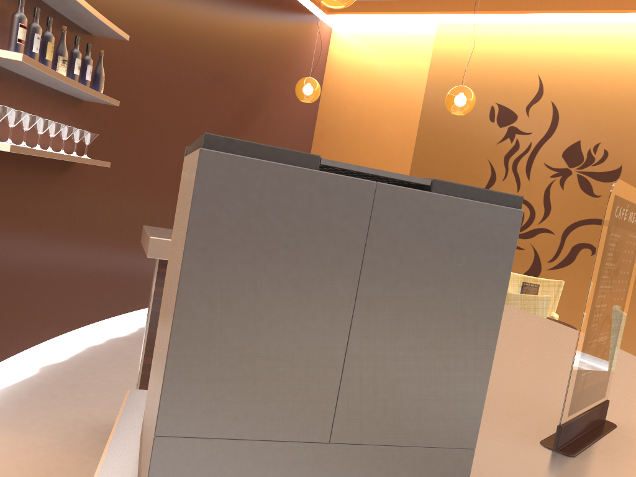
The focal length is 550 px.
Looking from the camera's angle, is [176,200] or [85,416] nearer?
[85,416]

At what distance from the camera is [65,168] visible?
12.2 ft

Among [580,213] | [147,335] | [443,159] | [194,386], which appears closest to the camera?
[194,386]

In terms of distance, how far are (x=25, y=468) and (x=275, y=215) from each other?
8.65 ft

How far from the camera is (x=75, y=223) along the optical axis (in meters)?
3.96

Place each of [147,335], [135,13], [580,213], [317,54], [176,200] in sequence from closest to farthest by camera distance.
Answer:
[147,335] < [135,13] < [176,200] < [580,213] < [317,54]

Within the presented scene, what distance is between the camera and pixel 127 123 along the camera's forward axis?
4.43 meters

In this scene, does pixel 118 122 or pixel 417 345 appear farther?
pixel 118 122

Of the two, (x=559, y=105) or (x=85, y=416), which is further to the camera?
(x=559, y=105)

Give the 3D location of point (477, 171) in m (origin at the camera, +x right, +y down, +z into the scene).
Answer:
(1.96, -0.82, 6.74)

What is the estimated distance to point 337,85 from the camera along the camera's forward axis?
302 inches

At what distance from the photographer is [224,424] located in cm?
41

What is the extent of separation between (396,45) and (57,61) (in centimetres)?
508

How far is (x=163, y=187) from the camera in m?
5.15

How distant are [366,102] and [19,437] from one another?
19.4 ft

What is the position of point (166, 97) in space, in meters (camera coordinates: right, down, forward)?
(-1.36, -1.26, 4.93)

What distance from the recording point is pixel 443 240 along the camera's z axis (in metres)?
0.44

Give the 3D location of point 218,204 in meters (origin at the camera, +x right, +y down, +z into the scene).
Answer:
(-0.07, -0.02, 0.39)

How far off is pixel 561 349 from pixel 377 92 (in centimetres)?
623

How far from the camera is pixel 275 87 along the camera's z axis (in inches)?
267

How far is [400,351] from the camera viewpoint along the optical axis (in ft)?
1.46

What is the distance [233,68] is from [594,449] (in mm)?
5675

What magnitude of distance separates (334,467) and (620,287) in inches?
27.6
